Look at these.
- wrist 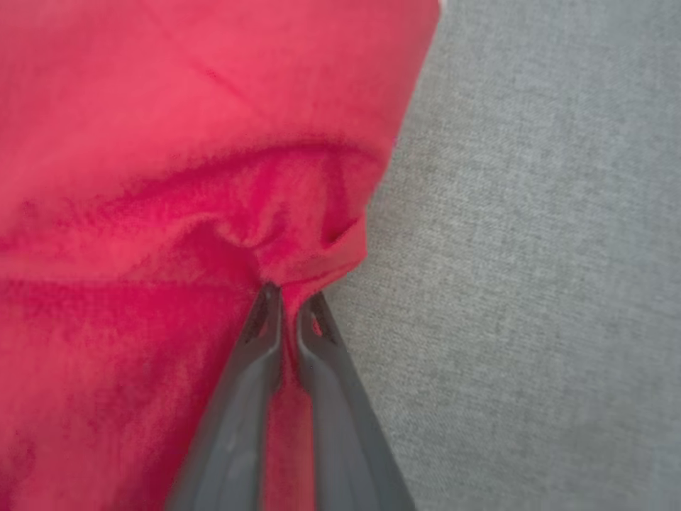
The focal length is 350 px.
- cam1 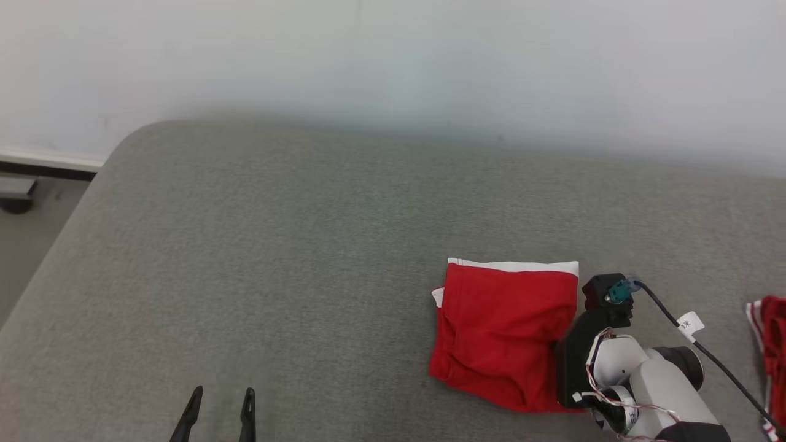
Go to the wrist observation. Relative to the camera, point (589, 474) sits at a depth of 0.10 m.
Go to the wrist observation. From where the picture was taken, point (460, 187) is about 0.11 m away.
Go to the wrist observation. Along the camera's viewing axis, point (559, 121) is 0.12 m out.
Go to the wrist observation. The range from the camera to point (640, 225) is 0.11 m.
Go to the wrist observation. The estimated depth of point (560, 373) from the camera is 0.11 m.
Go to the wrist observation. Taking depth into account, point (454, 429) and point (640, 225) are 0.08 m apart.
